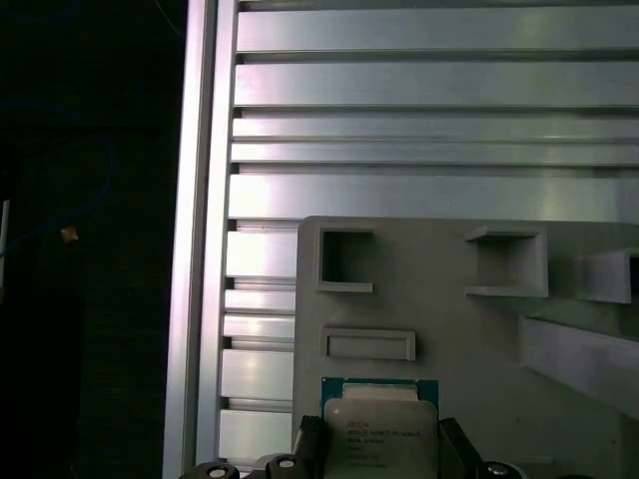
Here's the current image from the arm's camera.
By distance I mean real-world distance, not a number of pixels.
Distance of pixel 151,216 relative to pixel 495,106?
About 105.1 cm
Check if pixel 151,216 is closer to camera than pixel 495,106.
No
How far off is pixel 622,190 from whoever took this picture?
About 25.2 cm
From the camera, how far is pixel 381,148?
About 26.5 cm
Is distance camera to pixel 557,215 smaller than 47 cm?
Yes
Work out how far pixel 438,371 is from the camera's viewpoint.
About 24.4 cm
